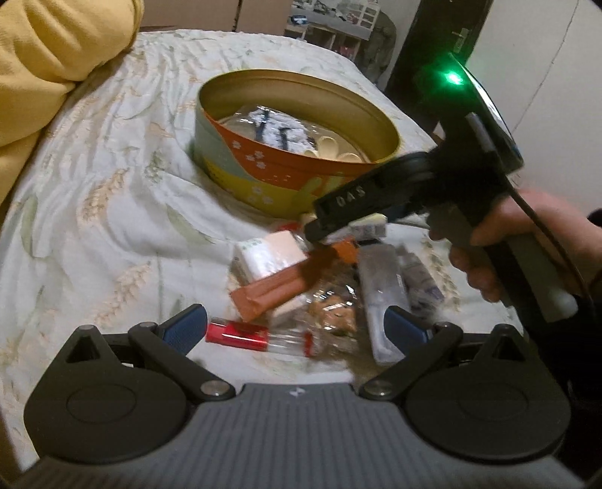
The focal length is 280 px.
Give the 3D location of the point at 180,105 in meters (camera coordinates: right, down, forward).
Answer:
(-0.195, -0.221, 0.396)

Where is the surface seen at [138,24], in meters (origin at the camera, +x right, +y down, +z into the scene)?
(-0.431, -0.579, 0.490)

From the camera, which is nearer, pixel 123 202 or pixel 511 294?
pixel 511 294

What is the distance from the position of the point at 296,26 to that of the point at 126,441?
2480 mm

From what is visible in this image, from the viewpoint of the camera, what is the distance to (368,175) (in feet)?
0.545

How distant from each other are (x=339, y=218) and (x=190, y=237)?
0.137 meters

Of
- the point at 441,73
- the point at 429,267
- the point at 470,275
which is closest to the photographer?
the point at 441,73

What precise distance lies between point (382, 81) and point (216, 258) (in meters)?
3.286

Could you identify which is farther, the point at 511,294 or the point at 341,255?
the point at 341,255

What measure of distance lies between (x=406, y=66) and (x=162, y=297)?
3157 millimetres

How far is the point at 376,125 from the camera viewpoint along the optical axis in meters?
0.391

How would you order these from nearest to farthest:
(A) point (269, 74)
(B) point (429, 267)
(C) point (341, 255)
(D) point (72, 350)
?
1. (D) point (72, 350)
2. (C) point (341, 255)
3. (B) point (429, 267)
4. (A) point (269, 74)

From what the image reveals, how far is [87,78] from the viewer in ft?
1.293

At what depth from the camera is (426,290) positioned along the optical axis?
0.259 m

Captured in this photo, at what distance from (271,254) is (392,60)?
3284 millimetres

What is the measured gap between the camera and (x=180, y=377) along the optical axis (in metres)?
0.062

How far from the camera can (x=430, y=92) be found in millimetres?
141

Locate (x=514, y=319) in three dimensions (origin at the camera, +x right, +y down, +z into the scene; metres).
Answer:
(0.286, 0.107, 0.278)

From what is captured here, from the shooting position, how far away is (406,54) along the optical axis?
7.708 ft

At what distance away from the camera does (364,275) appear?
19.6 cm

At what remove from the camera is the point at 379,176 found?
0.163 metres

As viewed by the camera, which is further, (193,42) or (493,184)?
(193,42)

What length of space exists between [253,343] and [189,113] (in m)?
0.363
